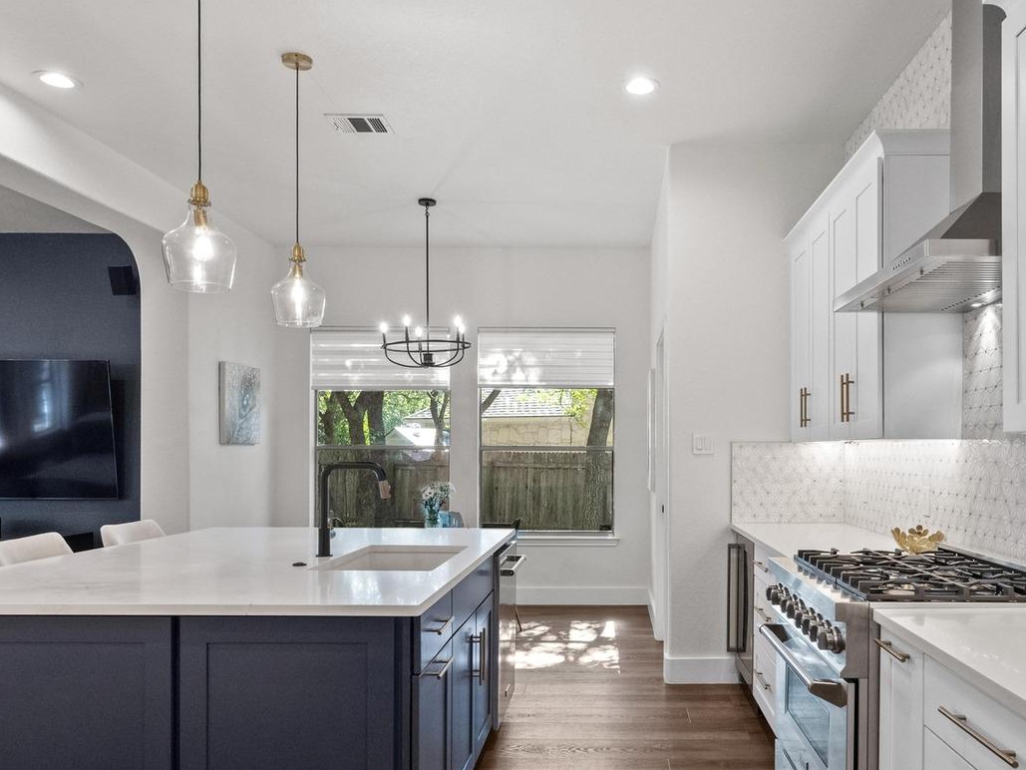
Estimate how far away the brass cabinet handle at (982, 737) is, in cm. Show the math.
Endpoints: (938, 707), (1019, 766)
Physical size ≈ 18.8 cm
Size in pixels = sqrt((1019 - 938)^2 + (766 - 707)^2) = 100 px
Focal length ≈ 790 px
Distance = focal length * physical size / size in pixels = 790 * 18.8 / 100 = 148.5 cm
